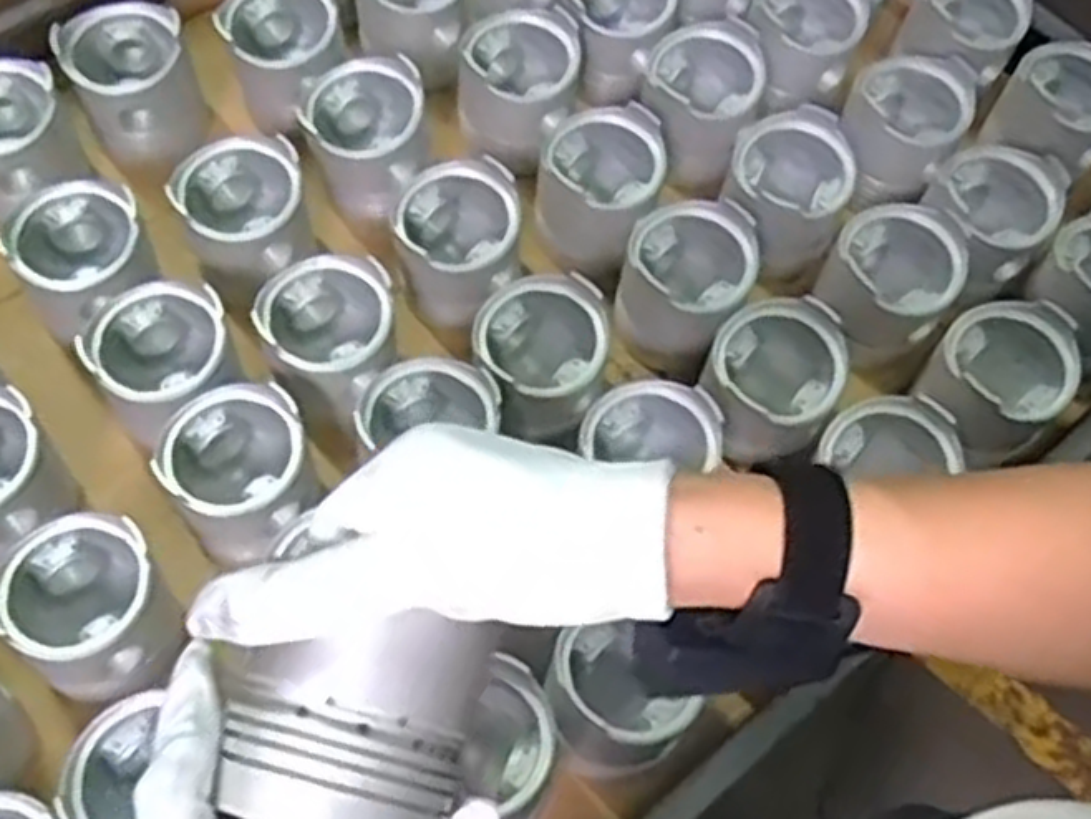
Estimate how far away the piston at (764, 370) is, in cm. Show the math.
Endpoints: (771, 297), (771, 460)
Real size ~ 10.5 cm
Apparent size = 460 - 297 = 163 px
Focal length ~ 1150 px
Depth = focal length * real size / apparent size = 1150 * 10.5 / 163 = 74.1 cm
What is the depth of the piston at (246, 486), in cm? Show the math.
Endpoints: (174, 414), (268, 556)
Real size ~ 10.3 cm
Apparent size = sqrt((268 - 174)**2 + (556 - 414)**2) = 170 px
Depth = focal length * real size / apparent size = 1150 * 10.3 / 170 = 69.7 cm
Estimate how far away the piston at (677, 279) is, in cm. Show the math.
Endpoints: (687, 200), (687, 379)
Real size ~ 12.2 cm
Apparent size = 379 - 200 = 179 px
Depth = focal length * real size / apparent size = 1150 * 12.2 / 179 = 78.4 cm
